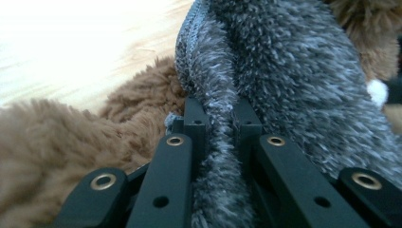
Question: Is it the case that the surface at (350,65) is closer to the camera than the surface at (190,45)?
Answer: yep

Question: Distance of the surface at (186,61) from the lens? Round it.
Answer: about 12 centimeters

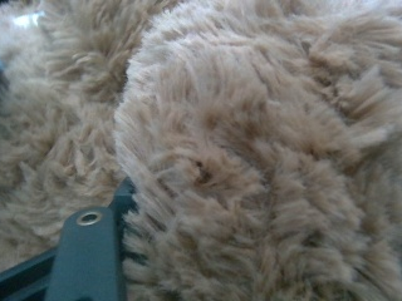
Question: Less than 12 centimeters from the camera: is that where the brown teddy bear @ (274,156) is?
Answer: yep

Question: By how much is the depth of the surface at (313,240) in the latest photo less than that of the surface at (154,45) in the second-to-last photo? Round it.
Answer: 21 centimeters

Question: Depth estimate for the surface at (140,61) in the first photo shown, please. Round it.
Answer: about 25 centimeters

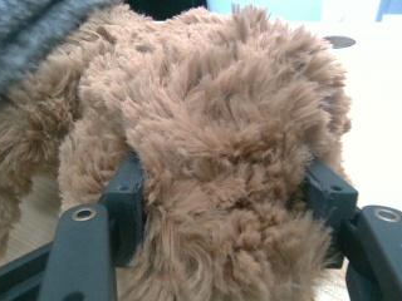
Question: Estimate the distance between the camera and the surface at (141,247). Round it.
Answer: about 7 centimeters

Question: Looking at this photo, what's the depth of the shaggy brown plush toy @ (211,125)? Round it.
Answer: about 8 centimeters

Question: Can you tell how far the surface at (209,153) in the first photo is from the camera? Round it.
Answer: about 9 centimeters

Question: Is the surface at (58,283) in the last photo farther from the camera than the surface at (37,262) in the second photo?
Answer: nope

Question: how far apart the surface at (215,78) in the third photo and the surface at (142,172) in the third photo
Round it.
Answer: about 4 centimeters

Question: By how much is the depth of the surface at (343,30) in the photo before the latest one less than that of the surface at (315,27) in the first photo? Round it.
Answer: 3 centimeters

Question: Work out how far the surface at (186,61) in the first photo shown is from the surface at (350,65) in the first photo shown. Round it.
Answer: about 8 centimeters

